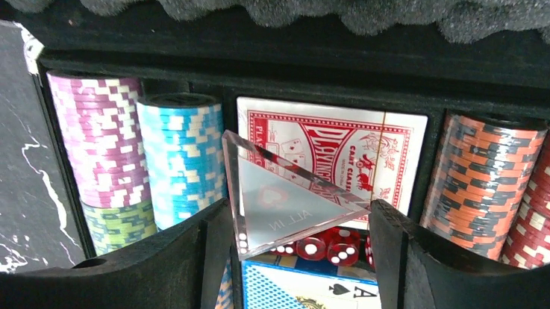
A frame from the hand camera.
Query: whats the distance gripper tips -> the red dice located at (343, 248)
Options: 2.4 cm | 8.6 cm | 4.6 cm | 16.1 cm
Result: 4.6 cm
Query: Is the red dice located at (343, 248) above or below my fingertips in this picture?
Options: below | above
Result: below
